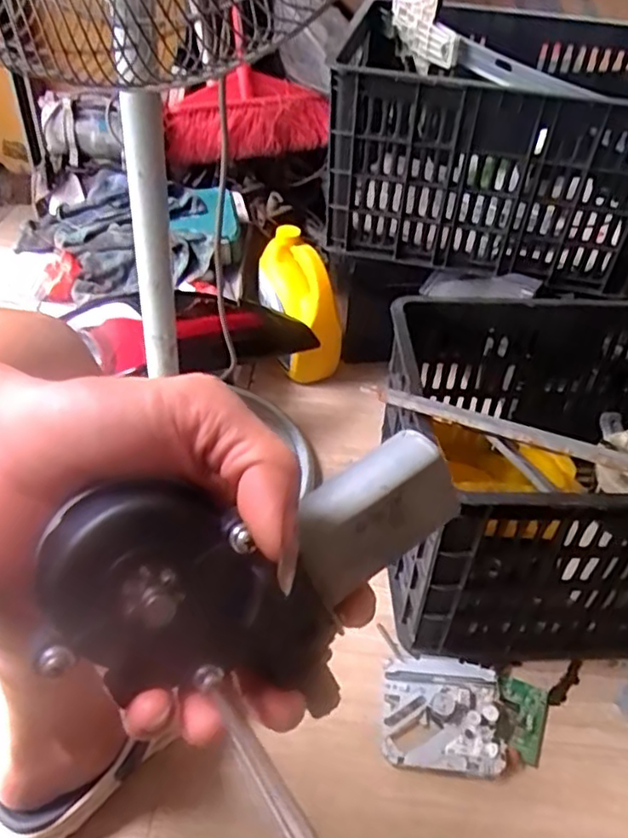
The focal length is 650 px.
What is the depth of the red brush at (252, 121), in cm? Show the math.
Edge pixels: (164, 122), (328, 102)
Physical span across the line of sight ≈ 31.3 cm
Span in the image = √((328 − 164)² + (122 − 102)²) = 165 px
Depth = focal length × physical span ÷ span in the image = 650 × 31.3 ÷ 165 = 123.3 cm
